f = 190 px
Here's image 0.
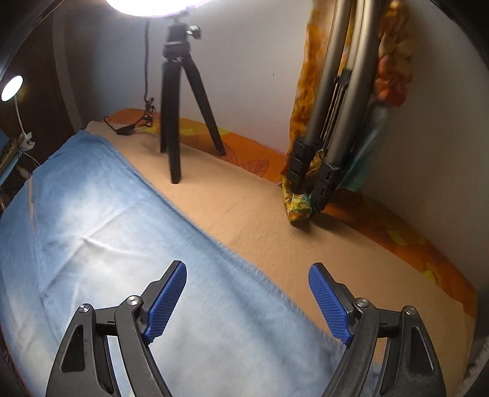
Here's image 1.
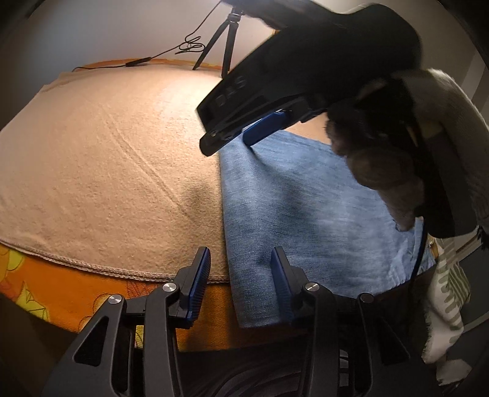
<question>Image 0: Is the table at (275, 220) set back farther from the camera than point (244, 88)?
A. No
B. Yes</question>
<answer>A</answer>
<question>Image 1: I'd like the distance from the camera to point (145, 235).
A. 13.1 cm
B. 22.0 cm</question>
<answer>A</answer>
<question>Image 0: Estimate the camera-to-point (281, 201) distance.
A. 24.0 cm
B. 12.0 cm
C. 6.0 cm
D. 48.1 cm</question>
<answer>A</answer>
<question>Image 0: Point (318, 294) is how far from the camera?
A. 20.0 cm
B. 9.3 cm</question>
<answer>B</answer>
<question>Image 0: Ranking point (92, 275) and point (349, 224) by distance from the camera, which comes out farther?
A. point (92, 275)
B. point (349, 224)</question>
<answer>B</answer>
